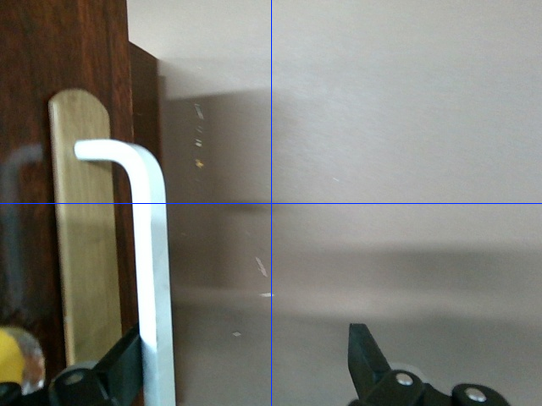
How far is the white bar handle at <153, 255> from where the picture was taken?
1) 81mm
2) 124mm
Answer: 2)
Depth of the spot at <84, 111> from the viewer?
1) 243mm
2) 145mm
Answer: 2)
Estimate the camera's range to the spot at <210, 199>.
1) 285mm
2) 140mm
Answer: 1)
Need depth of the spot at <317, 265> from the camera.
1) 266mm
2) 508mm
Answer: 1)
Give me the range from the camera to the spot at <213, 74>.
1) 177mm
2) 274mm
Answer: 2)
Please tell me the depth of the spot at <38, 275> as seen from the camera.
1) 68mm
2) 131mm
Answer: 2)
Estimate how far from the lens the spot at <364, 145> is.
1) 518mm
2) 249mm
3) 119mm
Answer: 2)
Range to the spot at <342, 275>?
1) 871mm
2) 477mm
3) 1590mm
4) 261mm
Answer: 4)
